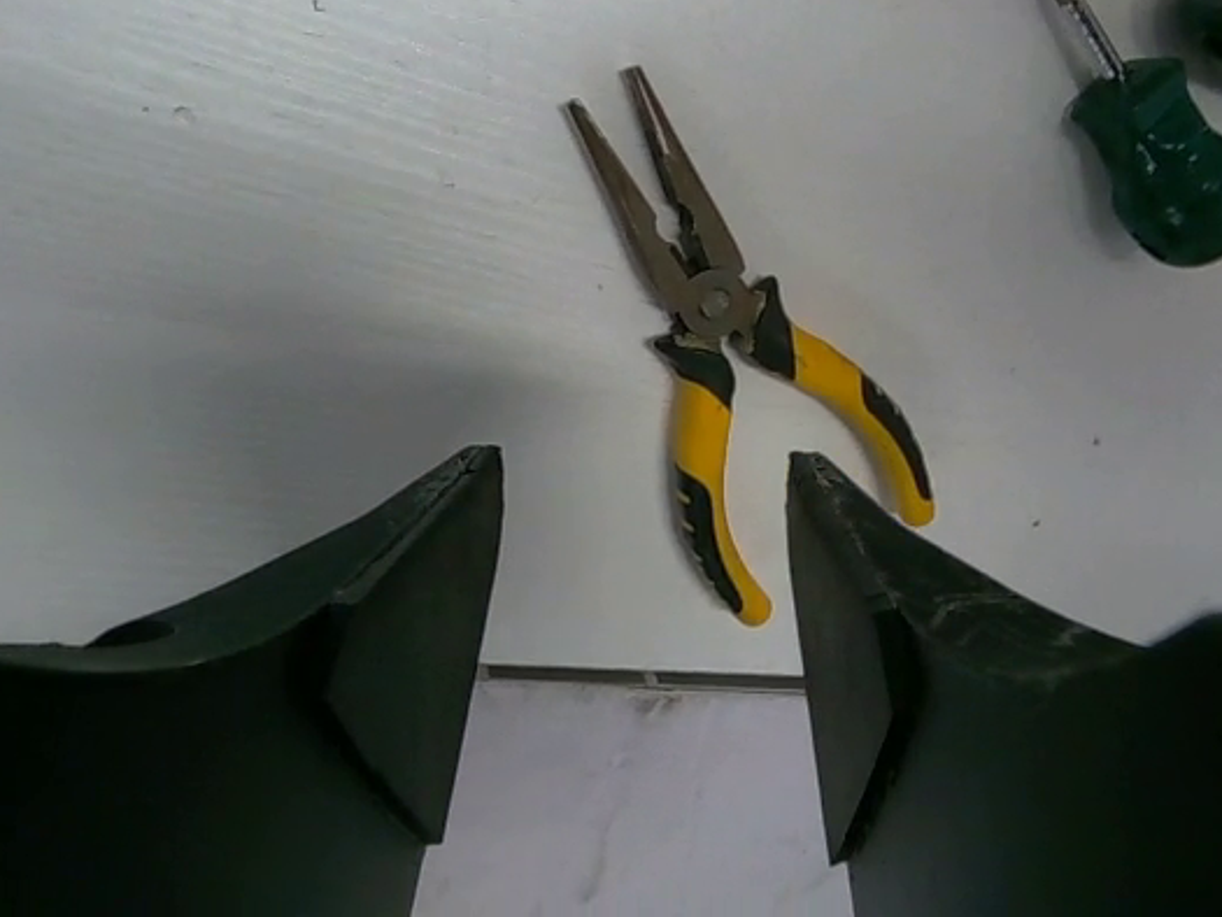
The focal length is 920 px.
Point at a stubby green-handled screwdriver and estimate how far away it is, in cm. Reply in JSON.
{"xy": [1181, 178], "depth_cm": 24.5}
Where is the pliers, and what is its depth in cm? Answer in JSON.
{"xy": [694, 275], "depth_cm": 22.7}
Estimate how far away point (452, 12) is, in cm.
19.5
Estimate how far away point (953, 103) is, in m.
0.242
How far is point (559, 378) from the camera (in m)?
0.236
